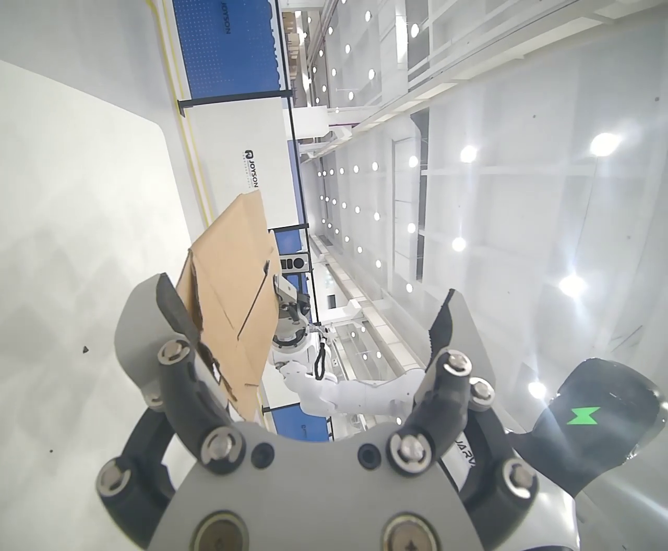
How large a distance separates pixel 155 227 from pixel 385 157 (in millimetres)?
6814

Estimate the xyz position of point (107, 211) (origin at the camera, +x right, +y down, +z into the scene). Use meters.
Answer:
(-0.291, -0.095, 0.329)

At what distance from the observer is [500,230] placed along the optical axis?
13.432 feet

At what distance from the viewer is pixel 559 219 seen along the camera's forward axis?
3305 mm

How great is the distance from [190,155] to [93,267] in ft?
9.484

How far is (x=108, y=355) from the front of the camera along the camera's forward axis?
0.962 feet

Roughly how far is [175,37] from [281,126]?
129.3cm

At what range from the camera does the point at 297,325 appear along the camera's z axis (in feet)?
1.178

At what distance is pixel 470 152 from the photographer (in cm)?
432.1

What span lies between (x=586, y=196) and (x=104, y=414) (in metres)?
4.740

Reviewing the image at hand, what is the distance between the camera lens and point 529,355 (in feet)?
12.666

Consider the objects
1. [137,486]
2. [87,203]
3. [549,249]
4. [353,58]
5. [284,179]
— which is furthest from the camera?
[353,58]

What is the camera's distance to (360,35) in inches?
209.85

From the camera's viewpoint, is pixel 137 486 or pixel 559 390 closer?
pixel 137 486

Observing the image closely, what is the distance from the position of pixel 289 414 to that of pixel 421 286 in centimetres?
412.7

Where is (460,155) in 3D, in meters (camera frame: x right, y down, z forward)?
(2.602, -2.306, 4.490)

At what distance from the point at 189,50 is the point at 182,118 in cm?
64.3

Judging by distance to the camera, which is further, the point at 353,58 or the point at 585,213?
the point at 353,58

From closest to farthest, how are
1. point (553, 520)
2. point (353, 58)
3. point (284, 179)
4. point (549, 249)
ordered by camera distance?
point (553, 520) < point (284, 179) < point (549, 249) < point (353, 58)

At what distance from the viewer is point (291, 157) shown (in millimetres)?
2913

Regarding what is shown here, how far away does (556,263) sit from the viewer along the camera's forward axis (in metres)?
3.410

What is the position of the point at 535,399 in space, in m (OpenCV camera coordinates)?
(3.487, 1.918, 3.796)

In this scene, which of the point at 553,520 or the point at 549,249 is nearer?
the point at 553,520
